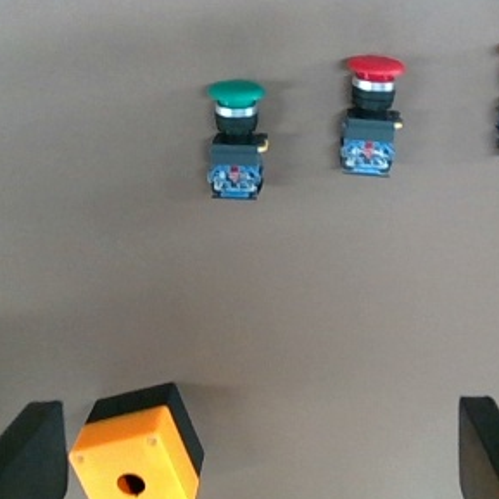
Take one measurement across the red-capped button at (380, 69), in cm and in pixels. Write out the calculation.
True span ≈ 3.6 cm
Endpoints: (349, 69), (404, 69)
Span in pixels = 404 − 349 = 55 px
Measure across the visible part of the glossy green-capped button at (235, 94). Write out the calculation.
True span ≈ 3.7 cm
Endpoints: (209, 94), (265, 94)
Span in pixels = 265 − 209 = 56 px
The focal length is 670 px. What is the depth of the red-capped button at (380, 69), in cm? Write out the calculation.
Distance = focal length × true span / span in pixels = 670 × 3.6 / 55 = 43.9 cm
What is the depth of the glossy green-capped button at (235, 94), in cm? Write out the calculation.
Distance = focal length × true span / span in pixels = 670 × 3.7 / 56 = 44.3 cm
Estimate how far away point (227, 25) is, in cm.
45.5
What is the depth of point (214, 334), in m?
0.526
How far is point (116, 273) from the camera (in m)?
0.513
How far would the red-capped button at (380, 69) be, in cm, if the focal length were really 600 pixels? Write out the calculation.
Distance = focal length × true span / span in pixels = 600 × 3.6 / 55 = 39.3 cm
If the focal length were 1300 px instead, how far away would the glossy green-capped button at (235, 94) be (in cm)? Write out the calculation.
Distance = focal length × true span / span in pixels = 1300 × 3.7 / 56 = 85.9 cm
